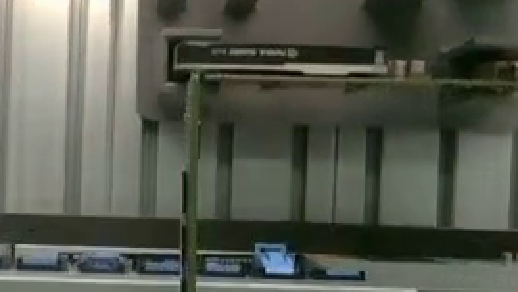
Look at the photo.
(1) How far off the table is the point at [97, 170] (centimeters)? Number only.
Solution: 0.0
